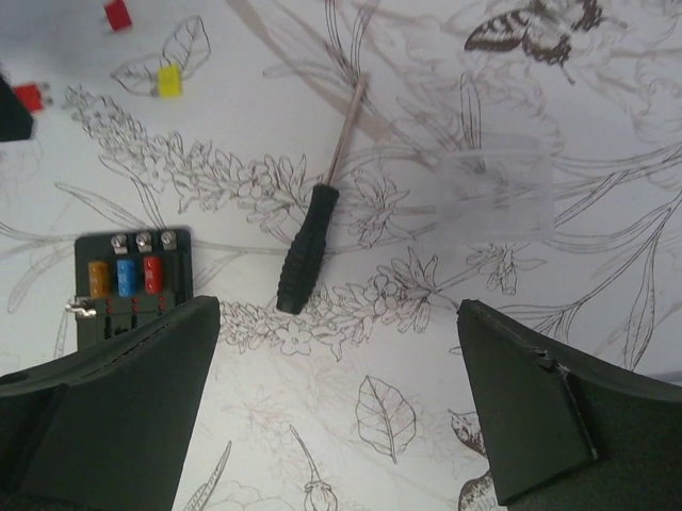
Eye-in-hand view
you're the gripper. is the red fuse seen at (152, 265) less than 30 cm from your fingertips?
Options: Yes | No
Yes
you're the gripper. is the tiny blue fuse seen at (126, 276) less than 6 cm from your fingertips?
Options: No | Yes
No
